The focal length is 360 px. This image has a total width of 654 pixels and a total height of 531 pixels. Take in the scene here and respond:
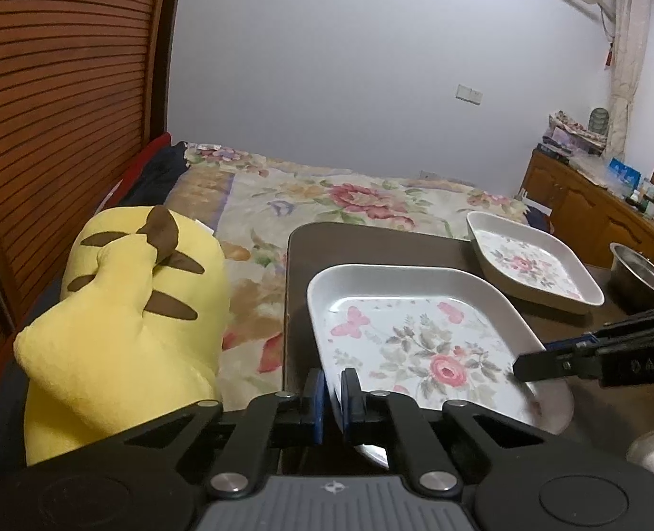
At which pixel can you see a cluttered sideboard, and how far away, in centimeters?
[619, 214], 133.4 centimeters

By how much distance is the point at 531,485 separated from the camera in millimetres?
49

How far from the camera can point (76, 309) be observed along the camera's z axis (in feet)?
0.786

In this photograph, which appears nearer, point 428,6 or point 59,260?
point 59,260

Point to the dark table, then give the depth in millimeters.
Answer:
[372,242], 321 millimeters

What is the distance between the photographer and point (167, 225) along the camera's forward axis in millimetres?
380

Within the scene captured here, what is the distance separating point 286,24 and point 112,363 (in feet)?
6.629

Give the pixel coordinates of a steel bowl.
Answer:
(643, 271)

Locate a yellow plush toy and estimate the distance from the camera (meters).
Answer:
[129,309], 0.278 meters

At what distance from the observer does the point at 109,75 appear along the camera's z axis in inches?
25.23

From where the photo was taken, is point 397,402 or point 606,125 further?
point 606,125

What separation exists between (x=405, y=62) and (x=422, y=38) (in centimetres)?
19.9

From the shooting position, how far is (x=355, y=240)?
1.054 feet

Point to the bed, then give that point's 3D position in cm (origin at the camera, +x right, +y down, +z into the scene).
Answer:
(334, 200), at (2.2, -20.7, 110.7)

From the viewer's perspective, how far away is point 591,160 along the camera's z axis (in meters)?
1.671

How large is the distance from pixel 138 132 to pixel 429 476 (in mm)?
1135

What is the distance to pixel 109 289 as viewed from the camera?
275mm

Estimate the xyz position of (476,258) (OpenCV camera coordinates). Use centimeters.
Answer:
(14.8, -0.9, 33.0)

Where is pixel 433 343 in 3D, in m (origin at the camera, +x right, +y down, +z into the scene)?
(0.067, 0.049, 0.213)

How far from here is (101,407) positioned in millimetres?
200

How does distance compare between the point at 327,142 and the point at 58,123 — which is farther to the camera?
the point at 327,142

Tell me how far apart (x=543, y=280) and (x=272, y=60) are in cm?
194.2
